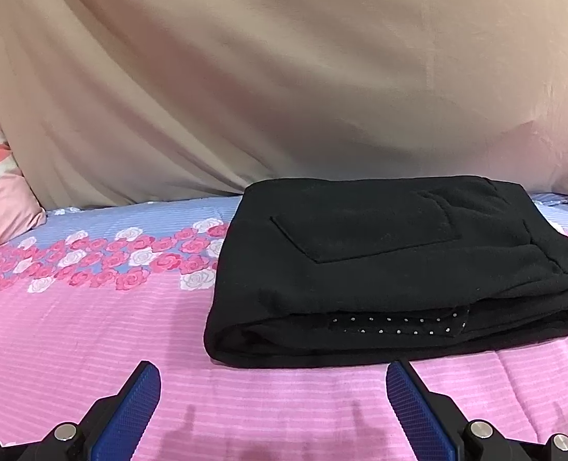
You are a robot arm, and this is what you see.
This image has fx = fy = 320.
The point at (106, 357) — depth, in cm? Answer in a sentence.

From where the picture was taken, the point at (106, 357) is about 19.1 centimetres away.

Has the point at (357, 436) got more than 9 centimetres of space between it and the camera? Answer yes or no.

Yes

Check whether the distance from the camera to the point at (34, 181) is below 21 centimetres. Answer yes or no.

No

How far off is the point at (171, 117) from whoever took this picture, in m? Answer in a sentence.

Looking through the camera, the point at (171, 117) is about 0.354 metres away.

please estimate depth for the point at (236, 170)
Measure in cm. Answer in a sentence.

The camera sees the point at (236, 170) at a depth of 40.8 centimetres.

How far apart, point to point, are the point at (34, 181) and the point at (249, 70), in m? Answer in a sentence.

The direct distance between the point at (34, 181) and the point at (249, 70) works out to 0.417 metres.

